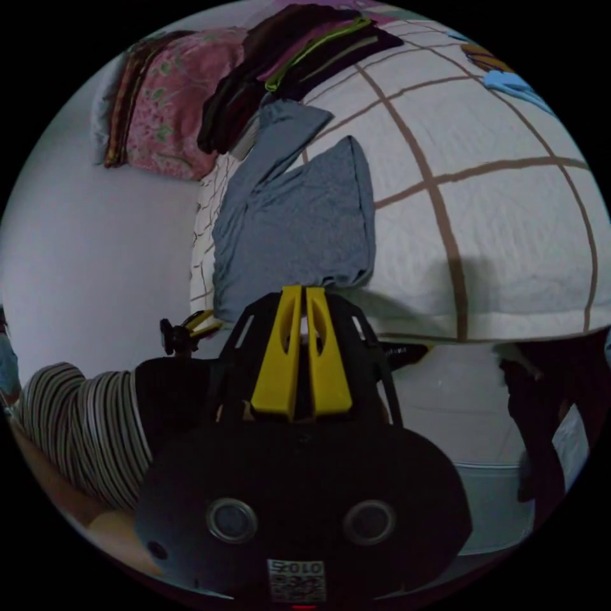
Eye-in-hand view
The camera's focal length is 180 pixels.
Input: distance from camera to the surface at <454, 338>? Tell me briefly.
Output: From the viewpoint of this photo, the surface at <454, 338> is 18.5cm away.
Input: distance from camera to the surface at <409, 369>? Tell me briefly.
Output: From the viewpoint of this photo, the surface at <409, 369> is 87.8cm away.
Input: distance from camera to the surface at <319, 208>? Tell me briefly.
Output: From the viewpoint of this photo, the surface at <319, 208> is 28.9cm away.
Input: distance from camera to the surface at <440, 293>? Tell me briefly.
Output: From the viewpoint of this photo, the surface at <440, 293> is 17.1cm away.
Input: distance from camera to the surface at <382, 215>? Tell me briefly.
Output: From the viewpoint of this photo, the surface at <382, 215> is 21.1cm away.
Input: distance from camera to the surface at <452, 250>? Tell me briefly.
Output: From the viewpoint of this photo, the surface at <452, 250> is 14.8cm away.
